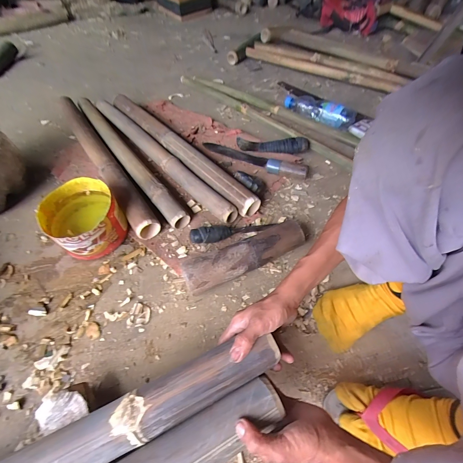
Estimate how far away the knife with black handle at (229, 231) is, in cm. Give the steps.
Opposite edges: (189, 234), (275, 225)
Actual size across the line of sight ≈ 19.7 cm
Size in pixels = √((275 − 189)² + (234 − 225)²) = 86 px
Focal length ≈ 260 px
Depth = focal length × actual size ÷ size in pixels = 260 × 19.7 ÷ 86 = 59.6 cm
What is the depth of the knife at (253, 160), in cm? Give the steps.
Opposite edges: (206, 148), (308, 173)
Actual size across the line of sight ≈ 30.1 cm
Size in pixels = √((308 − 206)² + (173 − 148)²) = 105 px
Depth = focal length × actual size ÷ size in pixels = 260 × 30.1 ÷ 105 = 74.5 cm
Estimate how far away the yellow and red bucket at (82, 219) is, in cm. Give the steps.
Opposite edges: (61, 184), (104, 256)
Actual size across the line of sight ≈ 18.6 cm
Size in pixels = √((104 − 61)² + (256 − 184)²) = 84 px
Depth = focal length × actual size ÷ size in pixels = 260 × 18.6 ÷ 84 = 57.6 cm
